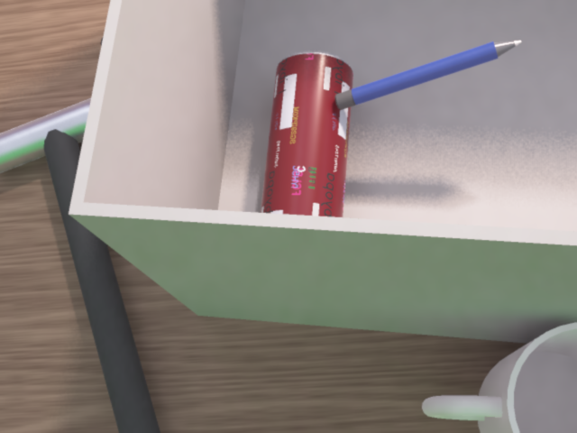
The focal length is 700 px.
### Determine the distance from the hammer near x=87, y=256 to the can near x=307, y=136. In millimetres, please. A rough figure will do. Answer in JSON.
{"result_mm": 168}

### Depth to the mug near x=558, y=385, please. In millimetres, please. A rough figure will do. Answer in JSON.
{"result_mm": 430}

### Please report the distance between the lens and the pen near x=424, y=73. In millimetres, please. A rough figure will do. Answer in JSON.
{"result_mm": 429}

### Give me the depth of the spot at pixel x=404, y=86. In millimetres, please. A rough figure will do. Answer in JSON.
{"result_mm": 435}

### Is the spot at pixel x=396, y=263 farther from the camera than the spot at pixel x=343, y=148, or is it the other way around? Answer in JSON.
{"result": "spot at pixel x=343, y=148"}

### between the hammer near x=87, y=256 and the spot at pixel x=163, y=283 which is further from camera
Answer in JSON.
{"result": "hammer near x=87, y=256"}

### From this vantage point, how far off is the can near x=307, y=136, in millimetres? A rough figure will do. Answer in JSON.
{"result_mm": 441}

